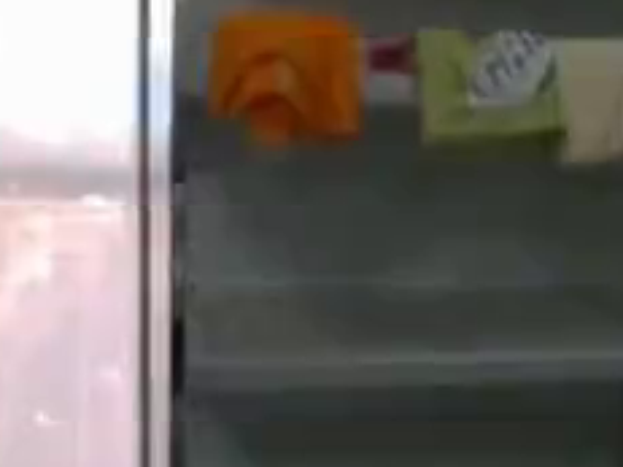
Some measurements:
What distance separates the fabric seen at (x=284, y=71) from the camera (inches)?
41.1 inches or so.
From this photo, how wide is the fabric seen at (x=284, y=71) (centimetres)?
17.9 centimetres, roughly.
